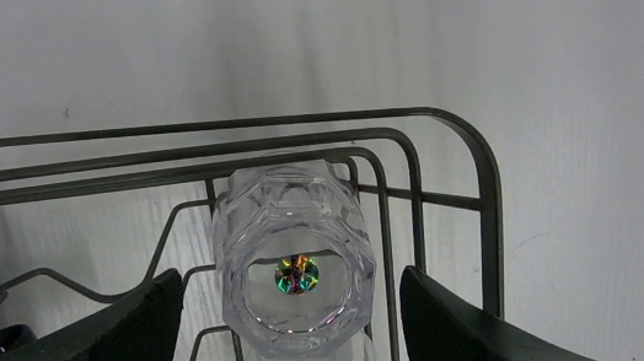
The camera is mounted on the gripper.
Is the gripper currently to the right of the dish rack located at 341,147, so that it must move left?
No
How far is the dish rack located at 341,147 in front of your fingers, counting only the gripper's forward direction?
84 millimeters
